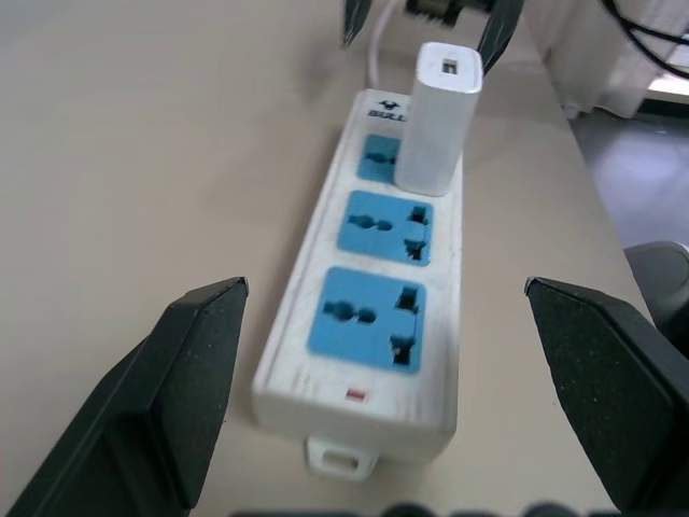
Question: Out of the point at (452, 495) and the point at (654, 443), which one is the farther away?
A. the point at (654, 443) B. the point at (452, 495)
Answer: B

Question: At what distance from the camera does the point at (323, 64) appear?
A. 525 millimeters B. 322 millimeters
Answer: B

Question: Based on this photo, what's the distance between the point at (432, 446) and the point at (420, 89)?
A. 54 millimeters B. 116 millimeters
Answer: B

